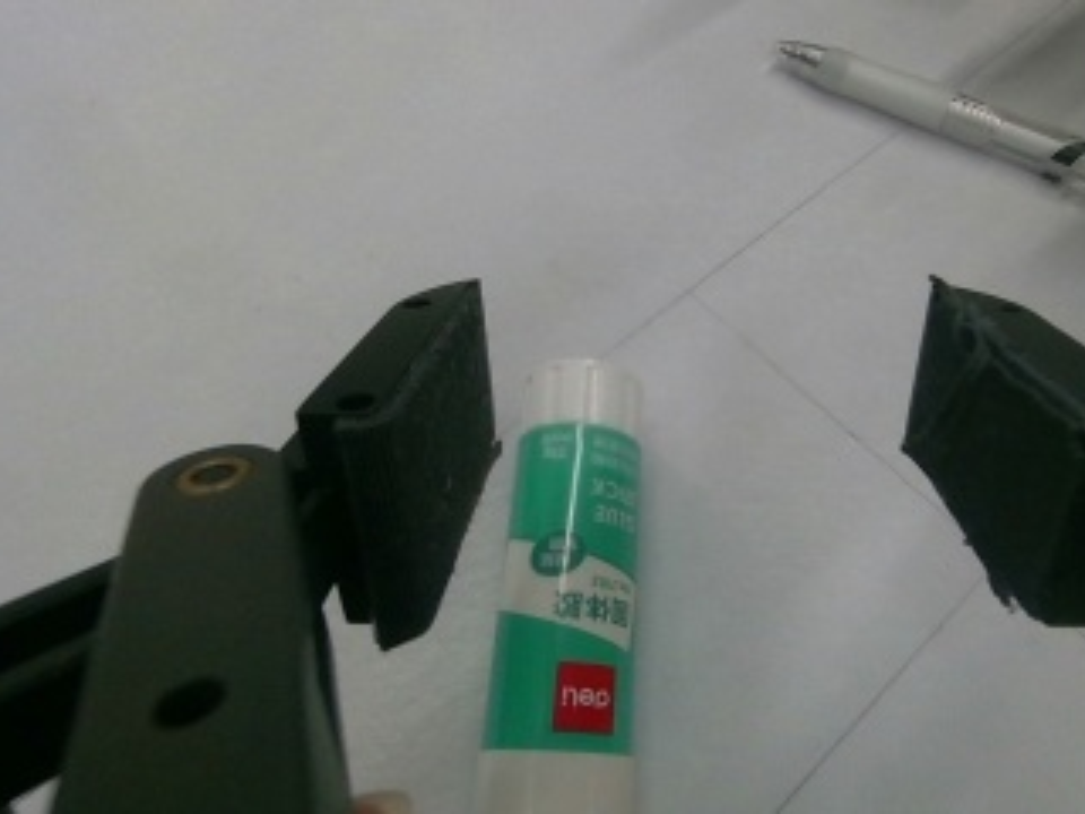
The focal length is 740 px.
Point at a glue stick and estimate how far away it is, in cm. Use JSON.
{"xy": [557, 758], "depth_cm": 11.3}
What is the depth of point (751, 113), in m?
0.212
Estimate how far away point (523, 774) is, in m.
0.112
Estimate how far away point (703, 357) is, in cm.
17.4
